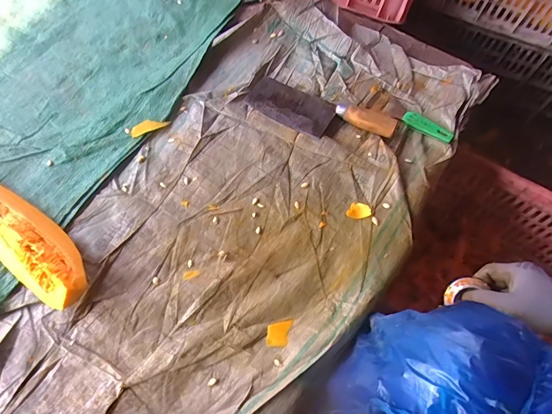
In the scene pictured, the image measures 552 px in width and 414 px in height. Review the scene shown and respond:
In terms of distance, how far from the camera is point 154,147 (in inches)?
22.83

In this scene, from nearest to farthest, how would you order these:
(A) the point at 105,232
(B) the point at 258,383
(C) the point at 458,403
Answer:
(C) the point at 458,403
(B) the point at 258,383
(A) the point at 105,232

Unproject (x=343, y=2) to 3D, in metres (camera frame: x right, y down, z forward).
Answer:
(0.147, -0.441, 0.791)

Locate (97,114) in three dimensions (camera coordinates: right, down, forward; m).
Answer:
(-0.291, -0.151, 0.613)

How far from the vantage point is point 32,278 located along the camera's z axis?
459 millimetres

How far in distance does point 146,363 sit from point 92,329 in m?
0.08

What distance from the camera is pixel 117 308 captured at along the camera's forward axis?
1.532ft

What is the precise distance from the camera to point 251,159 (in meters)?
0.57

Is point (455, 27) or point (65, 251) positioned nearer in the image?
point (65, 251)

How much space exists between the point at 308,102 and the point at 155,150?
0.26 meters

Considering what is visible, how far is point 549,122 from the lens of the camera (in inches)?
40.30

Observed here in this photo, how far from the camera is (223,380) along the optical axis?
1.443 ft

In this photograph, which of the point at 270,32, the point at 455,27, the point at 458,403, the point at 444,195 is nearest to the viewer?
the point at 458,403

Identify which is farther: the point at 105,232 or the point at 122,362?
the point at 105,232

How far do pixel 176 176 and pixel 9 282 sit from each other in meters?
0.25

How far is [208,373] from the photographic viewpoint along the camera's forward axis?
0.45m

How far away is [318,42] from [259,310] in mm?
506

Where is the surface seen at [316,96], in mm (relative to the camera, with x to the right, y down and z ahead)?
(70, -190, 636)

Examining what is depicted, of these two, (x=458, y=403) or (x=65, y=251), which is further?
(x=65, y=251)

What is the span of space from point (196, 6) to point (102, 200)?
18.40 inches

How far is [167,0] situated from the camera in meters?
0.77

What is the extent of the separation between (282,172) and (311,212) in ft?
0.26

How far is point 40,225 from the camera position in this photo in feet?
1.61
